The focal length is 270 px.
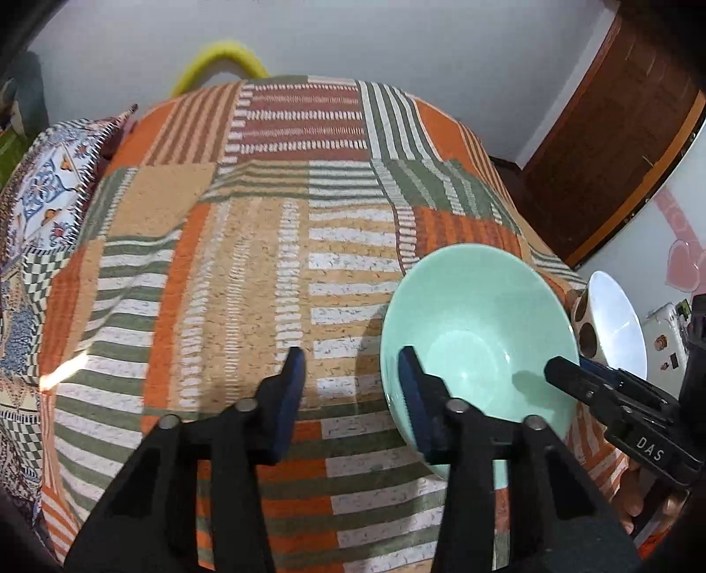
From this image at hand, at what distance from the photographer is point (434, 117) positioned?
0.408m

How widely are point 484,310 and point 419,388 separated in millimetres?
107

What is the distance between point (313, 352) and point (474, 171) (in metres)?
0.398

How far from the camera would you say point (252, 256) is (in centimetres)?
19.5

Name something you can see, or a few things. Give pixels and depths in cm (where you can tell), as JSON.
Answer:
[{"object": "mint green bowl", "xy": [477, 347], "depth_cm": 17.3}, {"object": "white bowl", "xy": [618, 318]}, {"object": "patterned pillow", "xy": [39, 198]}, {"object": "striped patchwork bedspread", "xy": [264, 264], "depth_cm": 19.2}, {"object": "wooden door", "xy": [618, 154]}]

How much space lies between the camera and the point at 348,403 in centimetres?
14.8

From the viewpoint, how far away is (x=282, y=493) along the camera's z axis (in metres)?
0.114

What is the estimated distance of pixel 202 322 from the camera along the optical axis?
0.160 m

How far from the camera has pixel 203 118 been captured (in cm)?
30.6

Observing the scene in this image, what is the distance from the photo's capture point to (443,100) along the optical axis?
3.900ft

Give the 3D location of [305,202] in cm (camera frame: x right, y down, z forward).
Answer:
(-4.5, -7.7, 24.2)

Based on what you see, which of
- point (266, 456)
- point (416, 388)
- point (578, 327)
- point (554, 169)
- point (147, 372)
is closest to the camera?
point (266, 456)

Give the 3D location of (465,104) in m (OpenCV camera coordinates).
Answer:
(0.649, -1.055, 1.230)

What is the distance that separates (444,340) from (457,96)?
1.575 meters

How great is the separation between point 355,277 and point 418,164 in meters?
0.215

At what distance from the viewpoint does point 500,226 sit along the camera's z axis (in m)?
0.281

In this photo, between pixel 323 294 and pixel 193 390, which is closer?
pixel 193 390

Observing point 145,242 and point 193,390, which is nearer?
point 193,390
